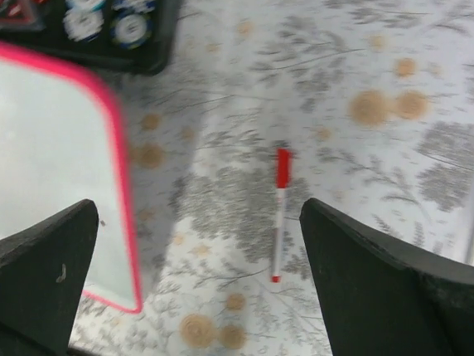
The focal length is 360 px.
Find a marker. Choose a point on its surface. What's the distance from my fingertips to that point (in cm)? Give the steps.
Where the fingertips would meet: pixel (198, 205), depth ≈ 14.9 cm
Marker: pixel (283, 154), depth ≈ 38.1 cm
Forward = object depth − fingertip depth = 38.1 − 14.9 = 23.2 cm
Right of the fingertips ≈ 8.9 cm
Down from the fingertips ≈ -2.5 cm
Straight-line distance = √(forward² + right² + down²) = √(23.2² + 8.9² + (-2.5)²) = 25.0 cm
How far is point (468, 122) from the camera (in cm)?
35.7
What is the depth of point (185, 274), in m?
0.404
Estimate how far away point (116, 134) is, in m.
0.174
